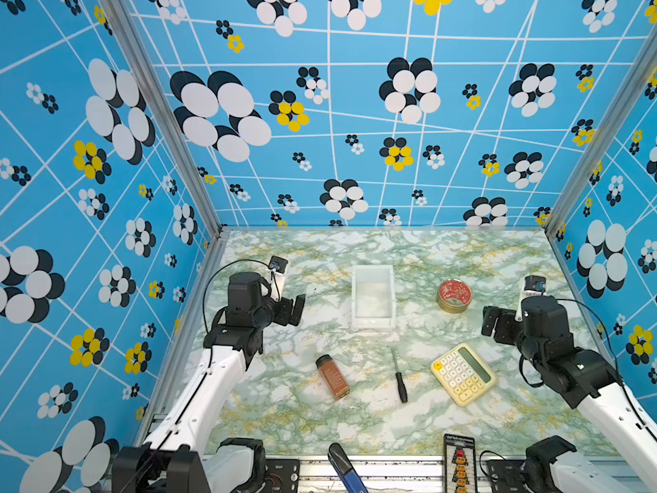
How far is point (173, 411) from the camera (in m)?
0.461
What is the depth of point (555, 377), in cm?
53.3
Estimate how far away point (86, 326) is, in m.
0.700
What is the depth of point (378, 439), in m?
0.805
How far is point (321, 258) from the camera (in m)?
1.149
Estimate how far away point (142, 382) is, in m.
0.859
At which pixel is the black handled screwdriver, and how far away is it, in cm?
(402, 392), 85.6 cm
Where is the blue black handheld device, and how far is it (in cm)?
(336, 454), 73.3 cm
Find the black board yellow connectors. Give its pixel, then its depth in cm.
(459, 468), 74.6 cm
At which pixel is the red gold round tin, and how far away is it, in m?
(453, 296), 1.004 m
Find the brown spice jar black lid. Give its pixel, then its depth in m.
(339, 389), 0.841 m
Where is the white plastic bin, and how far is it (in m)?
(372, 286), 1.069 m
